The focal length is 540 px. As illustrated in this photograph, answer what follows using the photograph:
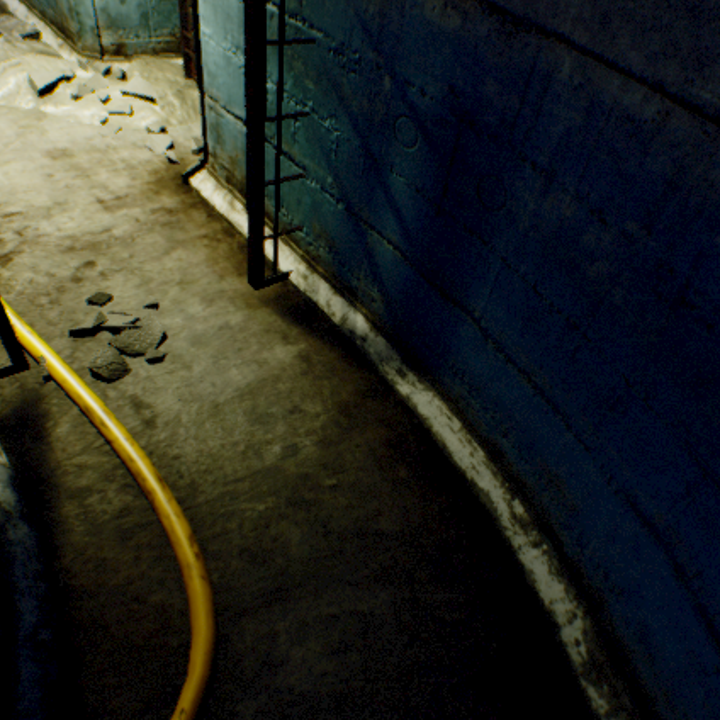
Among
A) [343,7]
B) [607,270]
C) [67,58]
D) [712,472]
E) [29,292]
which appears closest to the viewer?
[712,472]

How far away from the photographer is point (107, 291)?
286cm

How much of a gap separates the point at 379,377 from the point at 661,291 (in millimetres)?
1498

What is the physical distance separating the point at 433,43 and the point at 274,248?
139 centimetres

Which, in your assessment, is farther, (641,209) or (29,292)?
(29,292)

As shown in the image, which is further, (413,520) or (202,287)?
(202,287)

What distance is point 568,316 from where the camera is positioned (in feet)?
5.57

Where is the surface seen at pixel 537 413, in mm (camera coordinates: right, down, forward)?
(652, 197, 1940)

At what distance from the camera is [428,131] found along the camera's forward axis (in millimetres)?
1992

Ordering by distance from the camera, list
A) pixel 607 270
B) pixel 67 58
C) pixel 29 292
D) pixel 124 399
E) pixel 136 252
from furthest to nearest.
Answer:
pixel 67 58 > pixel 136 252 > pixel 29 292 > pixel 124 399 > pixel 607 270

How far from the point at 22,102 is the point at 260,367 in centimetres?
309

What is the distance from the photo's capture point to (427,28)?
1.84 meters

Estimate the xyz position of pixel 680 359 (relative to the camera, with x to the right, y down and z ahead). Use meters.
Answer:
(0.84, 0.00, 1.36)

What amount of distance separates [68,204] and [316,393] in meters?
2.01

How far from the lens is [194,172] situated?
11.9 feet

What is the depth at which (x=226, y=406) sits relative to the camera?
96.1 inches

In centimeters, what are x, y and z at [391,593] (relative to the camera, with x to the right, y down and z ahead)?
(12, 84, 194)

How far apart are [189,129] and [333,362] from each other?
2592mm

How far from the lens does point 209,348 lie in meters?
2.67

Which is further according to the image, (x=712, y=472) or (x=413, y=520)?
(x=413, y=520)

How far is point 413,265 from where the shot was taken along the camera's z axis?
7.66ft

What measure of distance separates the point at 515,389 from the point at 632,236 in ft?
2.47

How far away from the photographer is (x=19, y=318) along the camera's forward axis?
2572 mm
